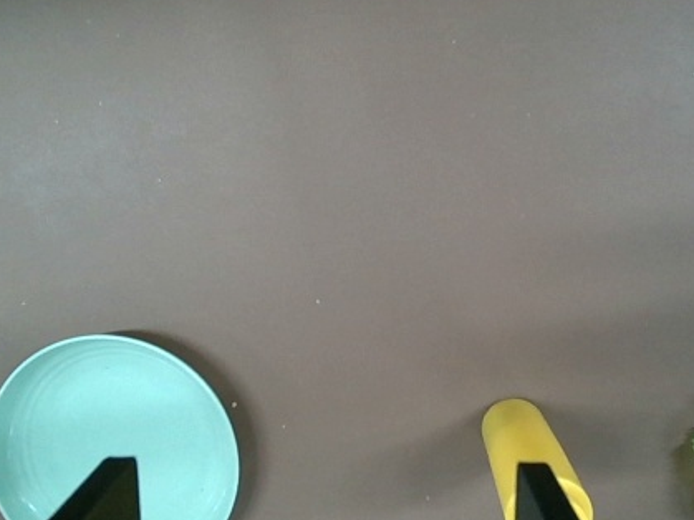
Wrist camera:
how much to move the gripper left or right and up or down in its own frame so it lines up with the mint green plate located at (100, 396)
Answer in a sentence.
To center the mint green plate located at (100, 396) on the tool axis, the gripper moves 20.0 centimeters left and 9.8 centimeters down.
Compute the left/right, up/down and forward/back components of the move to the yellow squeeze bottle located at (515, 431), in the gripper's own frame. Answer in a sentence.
The TCP reaches the yellow squeeze bottle located at (515, 431) after a tool-frame translation of 10.7 centimeters right, 9.6 centimeters down and 25.2 centimeters forward.
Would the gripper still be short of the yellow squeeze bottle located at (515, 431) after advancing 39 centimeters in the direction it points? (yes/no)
No
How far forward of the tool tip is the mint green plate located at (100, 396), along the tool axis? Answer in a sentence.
Counting only the direction the gripper points, the mint green plate located at (100, 396) is ahead of the jaw tips by 32.6 centimeters.
